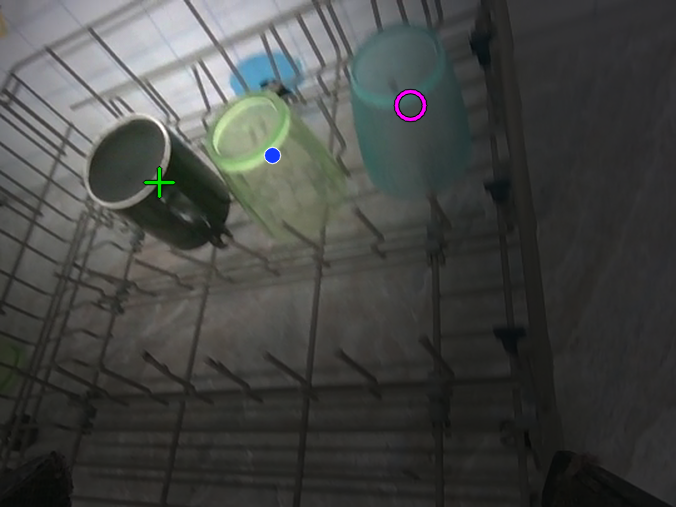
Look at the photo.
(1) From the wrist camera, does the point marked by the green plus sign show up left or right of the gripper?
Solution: left
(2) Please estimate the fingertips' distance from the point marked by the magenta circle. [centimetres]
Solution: 23.2
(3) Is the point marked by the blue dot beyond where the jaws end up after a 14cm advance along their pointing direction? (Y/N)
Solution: Y.
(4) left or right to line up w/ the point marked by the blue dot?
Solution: left
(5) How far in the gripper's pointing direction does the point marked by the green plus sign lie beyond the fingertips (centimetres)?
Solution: 29.3
